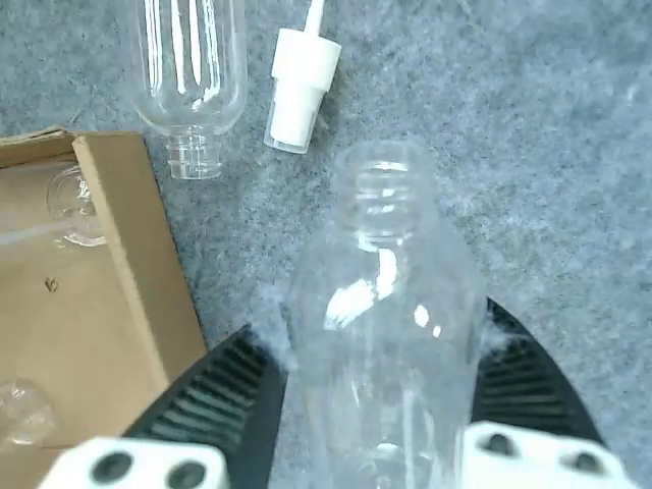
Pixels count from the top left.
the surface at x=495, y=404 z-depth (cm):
8.9
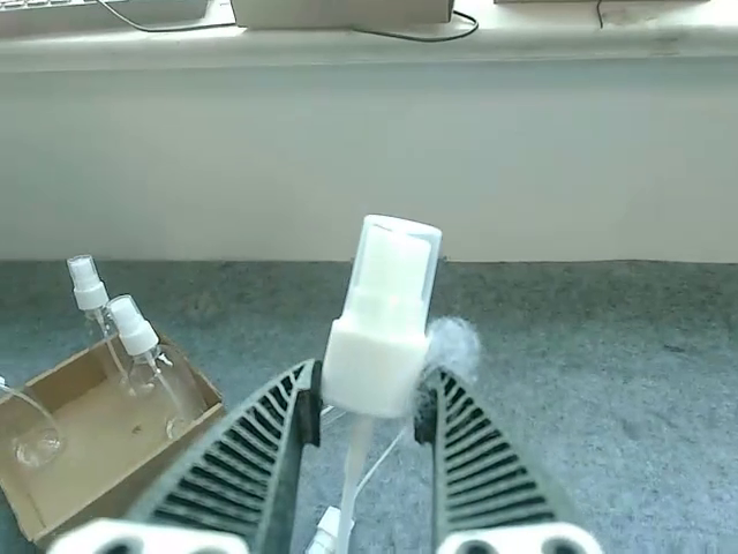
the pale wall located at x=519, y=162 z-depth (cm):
51.7
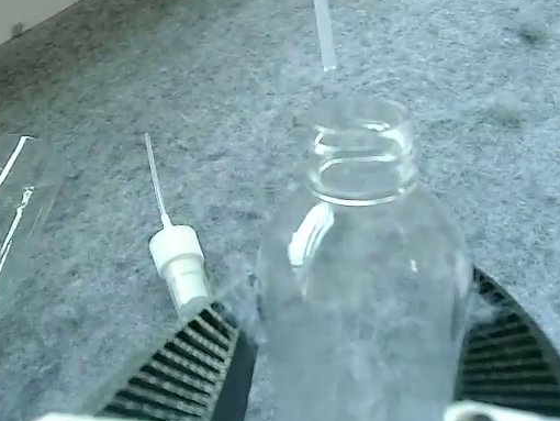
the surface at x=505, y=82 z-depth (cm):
29.6
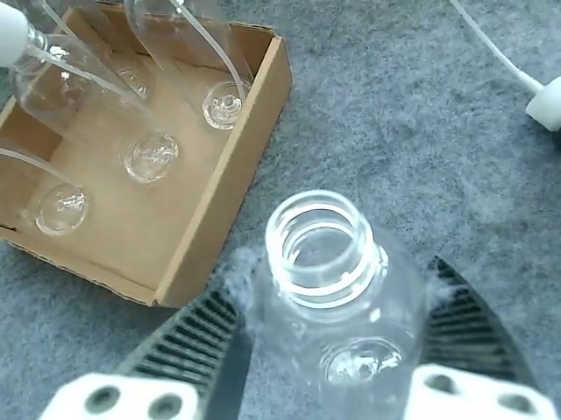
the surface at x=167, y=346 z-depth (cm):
9.3
